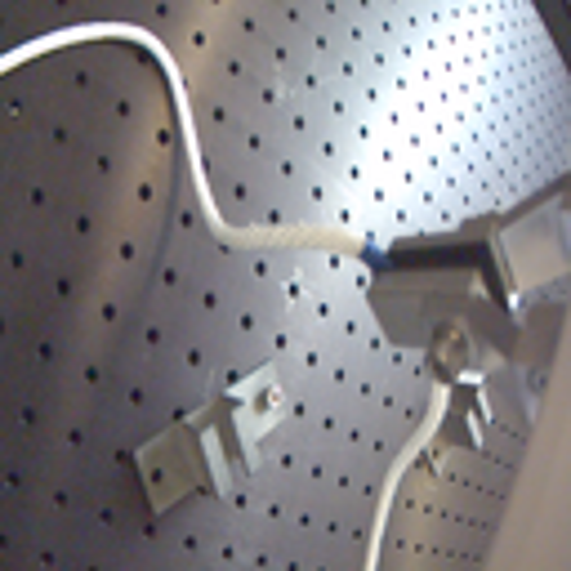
Q: Between the point at (202,457) and the point at (506,439), which is further from where the shot was taken?
A: The point at (506,439)
Q: Between the point at (341,140) and the point at (91,533), which is further from where the shot was taken?
A: The point at (341,140)
Q: Between the point at (78,305) and the point at (497,37), which is further from where the shot was taken?
A: The point at (497,37)
